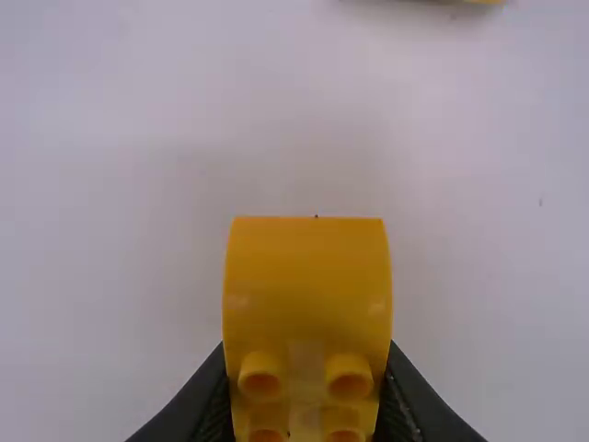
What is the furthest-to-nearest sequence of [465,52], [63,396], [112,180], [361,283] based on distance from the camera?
[63,396] → [112,180] → [465,52] → [361,283]

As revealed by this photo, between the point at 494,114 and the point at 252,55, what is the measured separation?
0.252ft

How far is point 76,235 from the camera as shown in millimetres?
134

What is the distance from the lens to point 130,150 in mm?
125

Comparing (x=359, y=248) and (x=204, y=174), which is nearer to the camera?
(x=359, y=248)

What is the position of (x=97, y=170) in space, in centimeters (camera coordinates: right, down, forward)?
(-7.4, -1.9, 12.8)

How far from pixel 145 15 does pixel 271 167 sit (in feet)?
0.21

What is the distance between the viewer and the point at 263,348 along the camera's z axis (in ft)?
0.23

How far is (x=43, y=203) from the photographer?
134 millimetres

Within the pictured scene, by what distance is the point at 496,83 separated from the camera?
0.11m

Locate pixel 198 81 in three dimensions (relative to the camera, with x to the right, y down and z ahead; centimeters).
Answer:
(-3.4, -4.7, 11.7)

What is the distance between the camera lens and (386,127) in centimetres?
11.2

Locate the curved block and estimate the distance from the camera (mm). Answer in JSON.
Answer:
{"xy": [308, 267], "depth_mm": 71}

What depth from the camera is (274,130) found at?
0.384 feet

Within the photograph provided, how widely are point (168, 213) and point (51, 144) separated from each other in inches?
1.97

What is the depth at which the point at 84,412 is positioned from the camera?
15.1cm

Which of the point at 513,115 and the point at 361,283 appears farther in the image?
the point at 513,115
